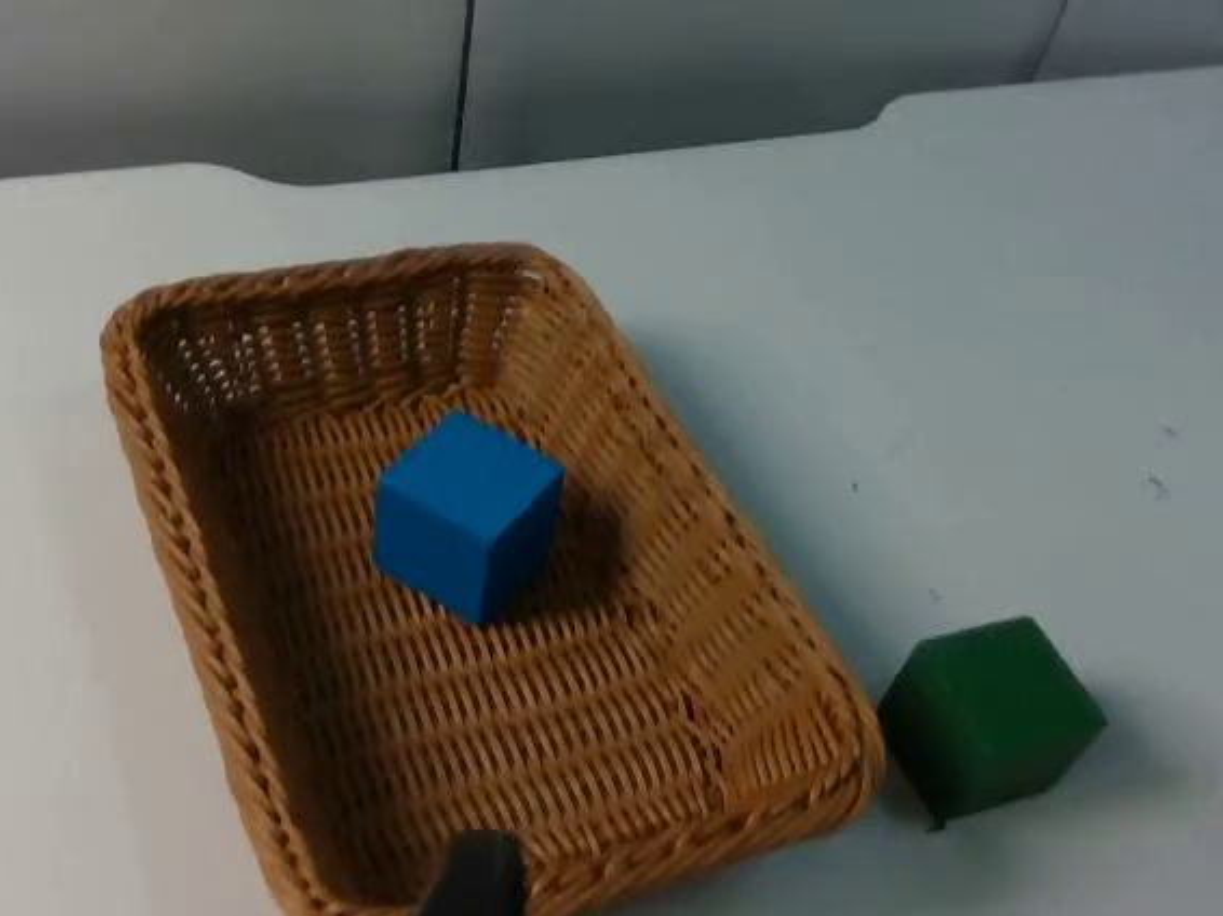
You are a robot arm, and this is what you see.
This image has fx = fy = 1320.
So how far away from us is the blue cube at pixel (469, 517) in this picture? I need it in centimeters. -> approx. 47.2 centimeters
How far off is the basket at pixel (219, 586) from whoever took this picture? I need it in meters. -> approx. 0.445 meters
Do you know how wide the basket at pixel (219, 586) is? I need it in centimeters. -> approx. 20.0 centimeters
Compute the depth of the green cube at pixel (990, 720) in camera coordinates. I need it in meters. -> approx. 0.458 meters
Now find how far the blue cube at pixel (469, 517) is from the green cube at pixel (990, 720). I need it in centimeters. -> approx. 19.3 centimeters
